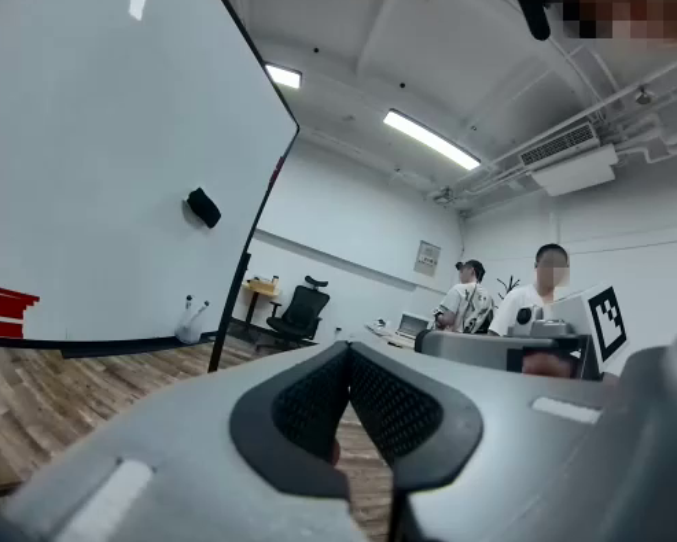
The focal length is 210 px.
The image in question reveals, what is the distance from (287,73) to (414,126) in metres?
1.425

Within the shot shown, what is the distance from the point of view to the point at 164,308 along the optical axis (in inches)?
19.15

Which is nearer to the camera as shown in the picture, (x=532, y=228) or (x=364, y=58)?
(x=364, y=58)

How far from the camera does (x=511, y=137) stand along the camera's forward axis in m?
1.910

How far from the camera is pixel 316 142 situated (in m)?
3.050

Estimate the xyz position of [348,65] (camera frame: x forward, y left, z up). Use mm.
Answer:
(1736, -84, 2422)

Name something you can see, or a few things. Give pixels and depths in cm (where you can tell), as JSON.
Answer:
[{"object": "board", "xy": [7, 306]}, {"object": "black eraser", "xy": [201, 207], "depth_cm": 47.6}]

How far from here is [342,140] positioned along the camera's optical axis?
2798mm

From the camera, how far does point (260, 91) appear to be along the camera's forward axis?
1.649 feet

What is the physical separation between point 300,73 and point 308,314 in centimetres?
287.3

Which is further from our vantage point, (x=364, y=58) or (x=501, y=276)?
(x=501, y=276)

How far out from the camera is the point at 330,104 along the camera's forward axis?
2365 mm

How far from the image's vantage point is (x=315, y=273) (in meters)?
3.190

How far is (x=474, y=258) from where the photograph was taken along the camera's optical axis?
3.315 m

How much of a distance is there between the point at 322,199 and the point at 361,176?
2.702ft

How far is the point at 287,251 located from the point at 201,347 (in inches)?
68.67

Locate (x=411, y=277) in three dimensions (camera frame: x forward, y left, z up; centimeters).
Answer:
(346.7, -125.7, -13.6)

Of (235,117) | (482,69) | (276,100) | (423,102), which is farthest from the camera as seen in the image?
(423,102)
